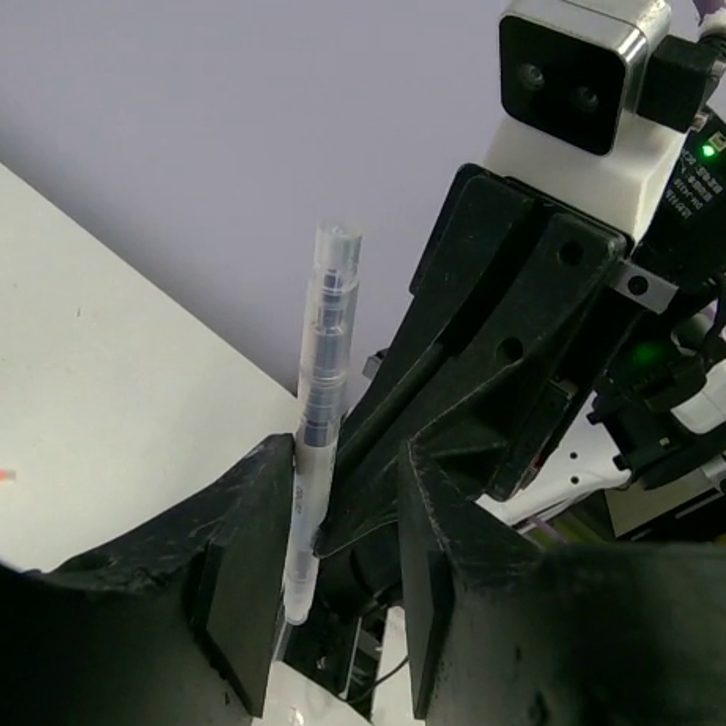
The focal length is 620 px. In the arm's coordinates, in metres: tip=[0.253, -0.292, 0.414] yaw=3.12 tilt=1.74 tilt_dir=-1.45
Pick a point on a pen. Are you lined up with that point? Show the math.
Pen: at (333, 284)
Spot straight below the gripper: (331, 462)
Gap right in the image ≈ -0.031 m
Gap up in the image ≈ -0.006 m (as if seen from straight overhead; perspective puts the point's pixel above the landing spot)
Image right, in the arm's axes = (cos(yaw), sin(yaw)) = (cos(3.12), sin(3.12)) = (-1.000, 0.022)
Image up, in the arm's axes = (-sin(yaw), cos(yaw)) = (-0.022, -1.000)
Move = gap right · image right + gap up · image up = -0.031 · (-1.000, 0.022) + (-0.006) · (-0.022, -1.000) = (0.031, 0.005) m
New position = tip + move = (0.253, -0.292) + (0.031, 0.005) = (0.284, -0.287) m
Distance to move = √(0.031² + 0.005²) = 0.031 m
Lined up (within 0.02 m)? 0.031 ≥ 0.02, so no
